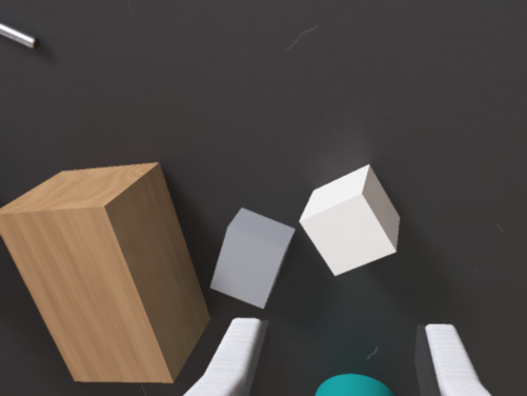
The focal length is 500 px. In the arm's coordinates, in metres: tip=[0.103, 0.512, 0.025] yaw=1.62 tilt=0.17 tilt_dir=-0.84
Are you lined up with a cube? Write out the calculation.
Cube: at (351, 221)
Spot straight below the gripper: (369, 219)
Offset right in the image ≈ -0.007 m
Offset up in the image ≈ -0.002 m
Image right, in the arm's axes = (cos(yaw), sin(yaw)) = (cos(1.62), sin(1.62)) = (-0.049, 0.999)
Image up, in the arm's axes = (-sin(yaw), cos(yaw)) = (-0.999, -0.049)
Move = offset right · image right + offset up · image up = -0.007 · (-0.049, 0.999) + (-0.002) · (-0.999, -0.049) = (0.002, -0.007) m
Target = tip + move = (0.103, 0.512) + (0.002, -0.007) = (0.105, 0.505) m
Length of the move = √(0.002² + (-0.007)²) = 0.007 m
Lined up (within 0.02 m)? 0.007 < 0.02, so yes
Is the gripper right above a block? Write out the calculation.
Block: at (251, 257)
Spot straight below the gripper: (369, 219)
Offset right in the image ≈ -0.056 m
Offset up in the image ≈ -0.032 m
Image right, in the arm's axes = (cos(yaw), sin(yaw)) = (cos(1.62), sin(1.62)) = (-0.049, 0.999)
Image up, in the arm's axes = (-sin(yaw), cos(yaw)) = (-0.999, -0.049)
Move = offset right · image right + offset up · image up = -0.056 · (-0.049, 0.999) + (-0.032) · (-0.999, -0.049) = (0.035, -0.054) m
Target = tip + move = (0.103, 0.512) + (0.035, -0.054) = (0.138, 0.458) m
Length of the move = √(0.035² + (-0.054)²) = 0.064 m
Lined up (within 0.02 m)? 0.064 ≥ 0.02, so no
